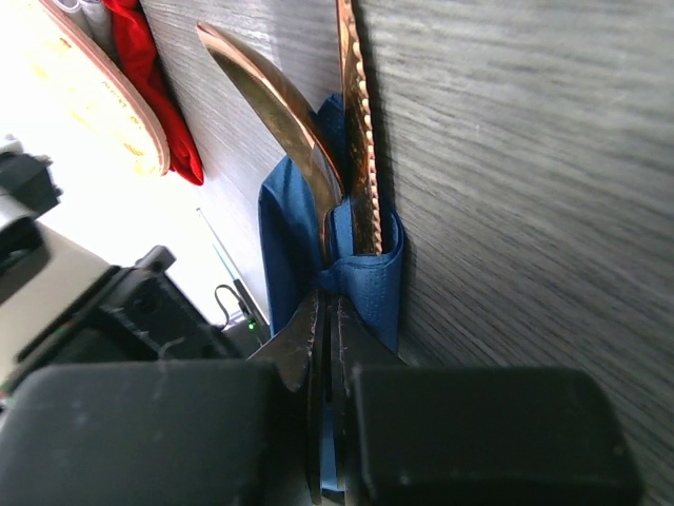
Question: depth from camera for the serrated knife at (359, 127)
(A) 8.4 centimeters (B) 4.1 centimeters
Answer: A

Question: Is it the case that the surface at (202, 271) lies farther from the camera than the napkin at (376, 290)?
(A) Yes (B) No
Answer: A

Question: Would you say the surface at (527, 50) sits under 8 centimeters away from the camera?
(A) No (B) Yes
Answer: B

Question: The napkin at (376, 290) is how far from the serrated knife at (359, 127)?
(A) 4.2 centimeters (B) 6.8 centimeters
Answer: A

